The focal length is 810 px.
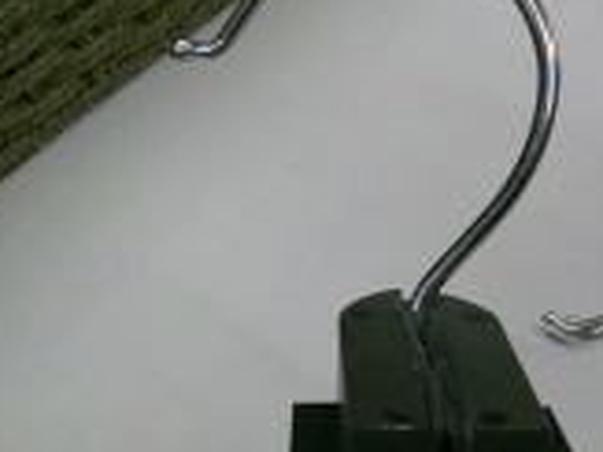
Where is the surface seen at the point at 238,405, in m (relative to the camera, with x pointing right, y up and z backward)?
(-0.016, -0.047, -0.208)

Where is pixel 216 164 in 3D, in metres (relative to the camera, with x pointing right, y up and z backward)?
(-0.027, 0.019, -0.269)

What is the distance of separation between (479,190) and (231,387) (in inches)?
3.65

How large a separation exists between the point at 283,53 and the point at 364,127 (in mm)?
53

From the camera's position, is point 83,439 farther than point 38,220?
No

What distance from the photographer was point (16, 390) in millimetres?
226

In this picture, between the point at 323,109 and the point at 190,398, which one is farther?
the point at 323,109

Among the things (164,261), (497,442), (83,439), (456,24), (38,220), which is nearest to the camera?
(497,442)

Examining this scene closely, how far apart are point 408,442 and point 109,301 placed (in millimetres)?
171

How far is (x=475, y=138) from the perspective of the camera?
0.252 metres

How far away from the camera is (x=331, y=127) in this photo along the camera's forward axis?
10.59 inches

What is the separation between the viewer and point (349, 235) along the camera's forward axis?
0.237 m

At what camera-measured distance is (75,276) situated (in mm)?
250

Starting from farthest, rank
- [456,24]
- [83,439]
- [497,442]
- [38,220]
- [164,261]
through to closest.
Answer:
[456,24] > [38,220] > [164,261] > [83,439] > [497,442]

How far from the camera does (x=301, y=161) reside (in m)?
0.261

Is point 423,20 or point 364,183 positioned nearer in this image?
point 364,183

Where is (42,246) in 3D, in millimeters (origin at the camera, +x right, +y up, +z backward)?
(-82, -7, -260)

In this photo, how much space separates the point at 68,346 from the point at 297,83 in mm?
120

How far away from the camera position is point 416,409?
86 millimetres

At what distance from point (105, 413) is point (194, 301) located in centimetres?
4.0

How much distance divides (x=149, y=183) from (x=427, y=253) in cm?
9.7

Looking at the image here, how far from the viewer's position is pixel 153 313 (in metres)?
0.233

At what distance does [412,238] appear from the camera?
23.2cm
